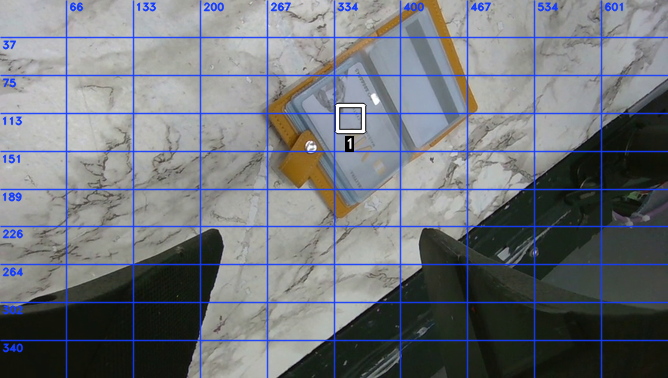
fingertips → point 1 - 4.8 inches.
